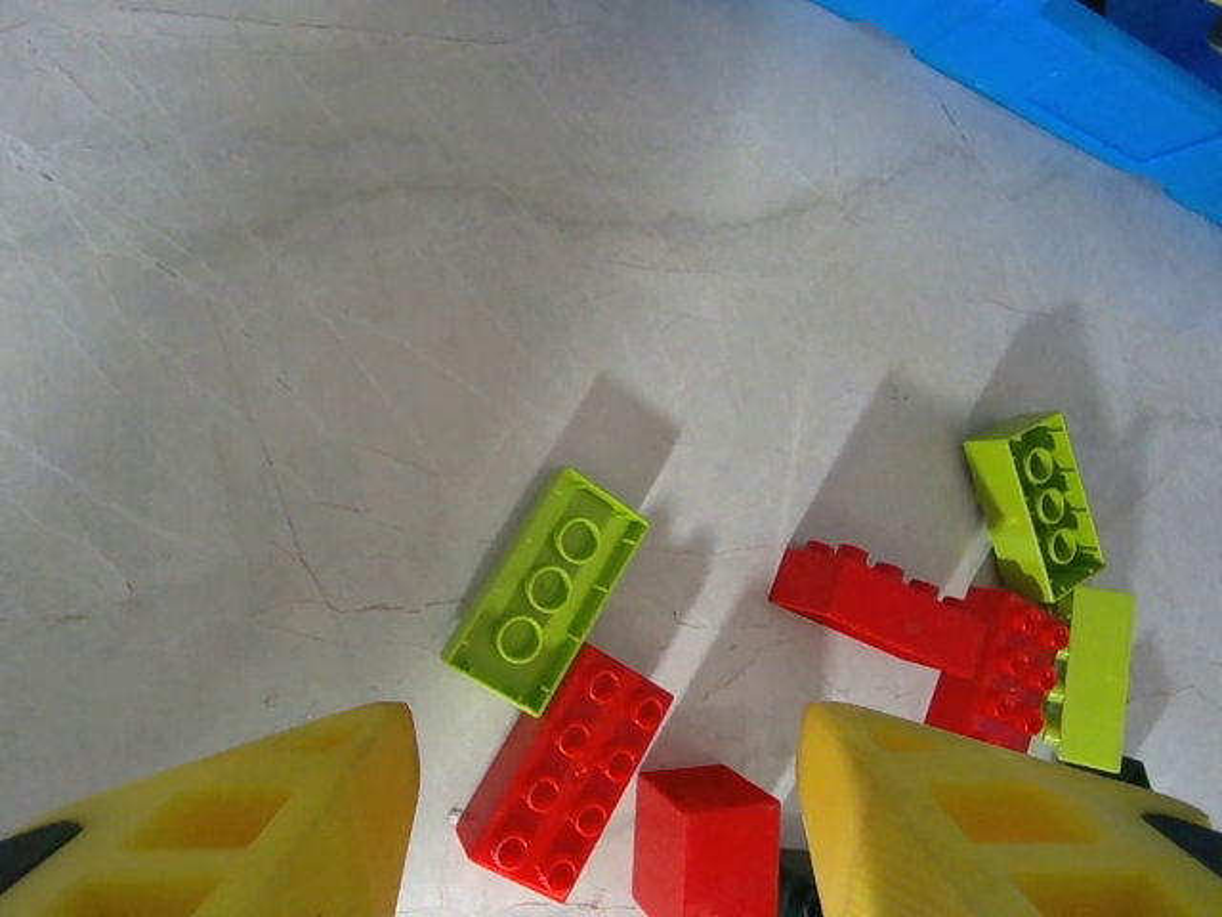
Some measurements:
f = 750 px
Question: length the red lego near (537, 816) please
Tell me briefly.
Answer: Around 0.062 m long.

Question: What's the physical length of the lime green lego near (520, 639)? Answer in a sentence.
Answer: It measures roughly 0.063 m.

Question: Quick check: the lime green lego near (520, 639) wider than 0.01 m?
Answer: yes

Question: The red lego near (537, 816) width? Tell me briefly.
Answer: Around 0.035 m across.

